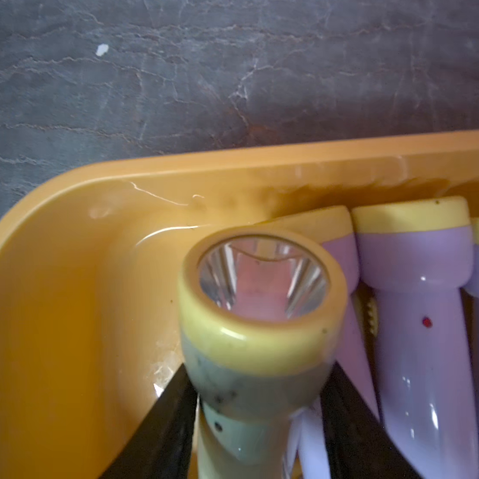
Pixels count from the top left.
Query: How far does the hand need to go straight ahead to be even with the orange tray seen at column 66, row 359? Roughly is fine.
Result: 15 millimetres
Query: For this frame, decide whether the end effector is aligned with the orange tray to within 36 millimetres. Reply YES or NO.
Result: NO
